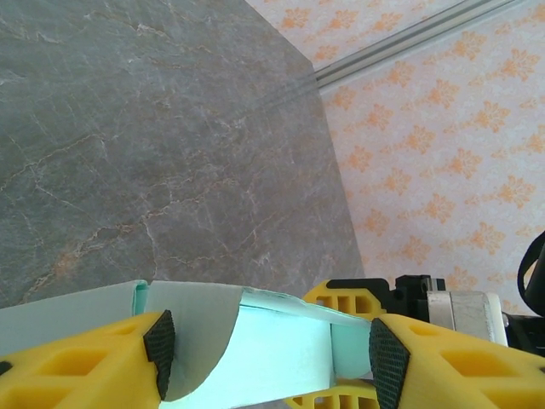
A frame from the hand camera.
[request] What's the distance to the patterned wall located at (x=443, y=169) from the camera position in cm? Just the number.
[reply] 63.4
[request] Would you say the metal rail located at (x=410, y=41) or the surface at (x=151, y=382) is farther from the camera?
[reply] metal rail located at (x=410, y=41)
[request] Under 40 cm from the camera, the surface at (x=37, y=123)?
[reply] yes
[request] Who's closer to the camera, the surface at (x=52, y=134) or the surface at (x=353, y=270)?
[reply] surface at (x=52, y=134)
[request] Going by depth from the camera, is the surface at (x=292, y=26) the nearer one relative to the surface at (x=277, y=365)?
[reply] no
[request] the camera and the surface at (x=27, y=92) more than 30 cm apart?
[reply] no
